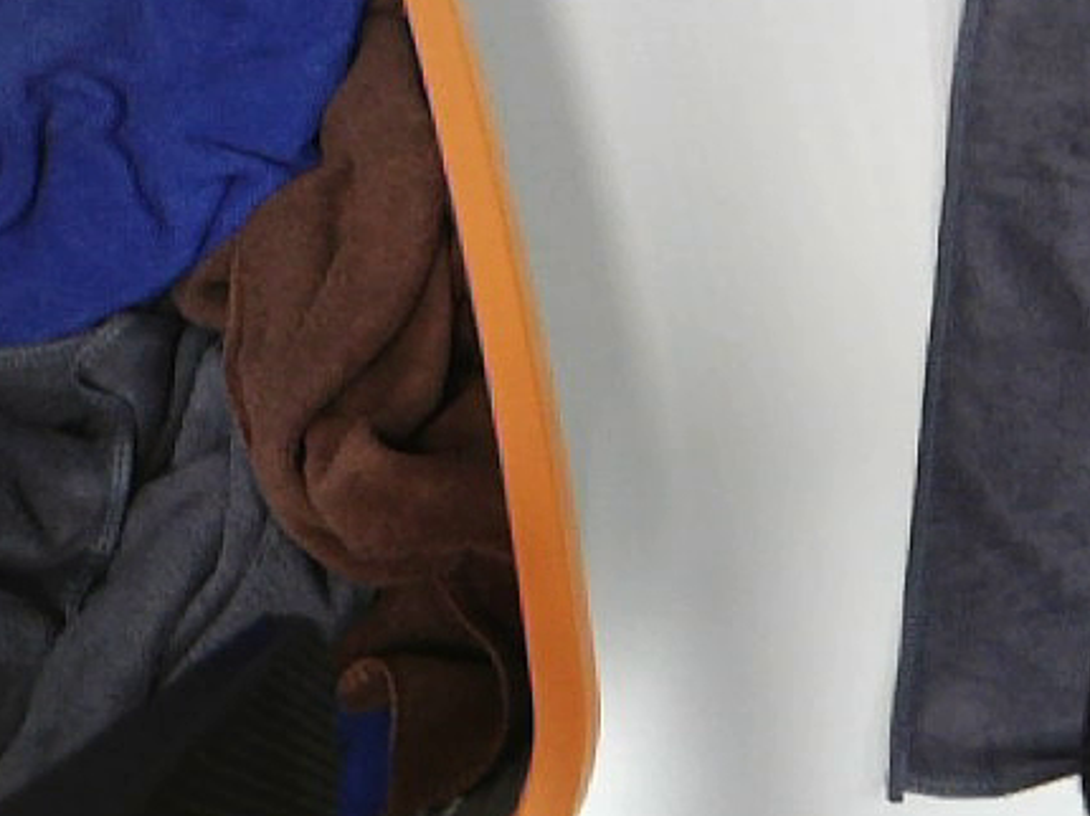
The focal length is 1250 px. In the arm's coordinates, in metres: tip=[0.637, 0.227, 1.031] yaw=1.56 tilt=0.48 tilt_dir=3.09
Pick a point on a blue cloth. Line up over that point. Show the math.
Blue cloth: at (130, 34)
Spot straight below the gripper: (666, 574)
Offset right in the image ≈ -0.166 m
Offset up in the image ≈ 0.163 m
Image right, in the arm's axes = (cos(yaw), sin(yaw)) = (cos(1.56), sin(1.56)) = (0.011, 1.000)
Image up, in the arm's axes = (-sin(yaw), cos(yaw)) = (-1.000, 0.011)
Move = offset right × image right + offset up × image up = -0.166 × (0.011, 1.000) + 0.163 × (-1.000, 0.011) = (-0.165, -0.164) m
Target = tip + move = (0.637, 0.227) + (-0.165, -0.164) = (0.472, 0.063) m
Distance to move = √((-0.165)² + (-0.164)²) = 0.233 m
Lined up to begin with (within 0.02 m)? 0.233 ≥ 0.02, so no
